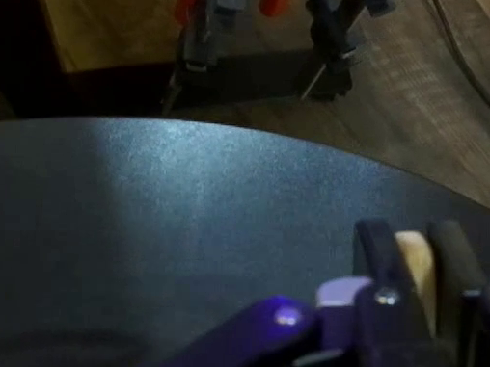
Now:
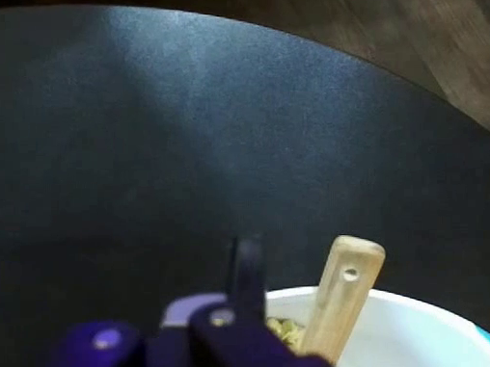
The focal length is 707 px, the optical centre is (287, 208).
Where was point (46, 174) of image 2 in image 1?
[20, 319]
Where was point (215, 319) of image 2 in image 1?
on the gripper
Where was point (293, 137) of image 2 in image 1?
[318, 259]
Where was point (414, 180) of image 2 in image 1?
hidden
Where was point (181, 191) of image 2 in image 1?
[186, 331]
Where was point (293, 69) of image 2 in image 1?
[313, 180]
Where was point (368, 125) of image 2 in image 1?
hidden
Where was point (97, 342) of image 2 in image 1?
on the gripper
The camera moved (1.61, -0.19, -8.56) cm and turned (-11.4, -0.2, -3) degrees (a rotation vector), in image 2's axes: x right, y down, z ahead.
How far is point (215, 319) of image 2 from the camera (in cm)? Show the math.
Match in image 1: it moves with the camera, so can't triangulate
Depth ≈ 12.2 cm
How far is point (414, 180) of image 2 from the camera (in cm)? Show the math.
Match in image 1: hidden, so can't triangulate
Depth ≈ 53.8 cm
